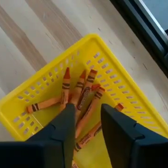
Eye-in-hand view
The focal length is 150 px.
Operator: Is the robot's tool lined up with the yellow tray at (40, 101), allowing 3 centimetres of error? True or false?
Robot: false
Operator: How much farther forward along the tool axis is the crayons at (82, 101) than the fingertips? Use centimeters.
Robot: 6.2 centimetres
Operator: how much further does the gripper need to advance to be level with the yellow tray at (40, 101)
Use centimeters.
Robot: 6.5 centimetres
Operator: In the left-right direction, how far is the crayons at (82, 101) from the fingers? Use centimeters.
Robot: left: 0.3 centimetres
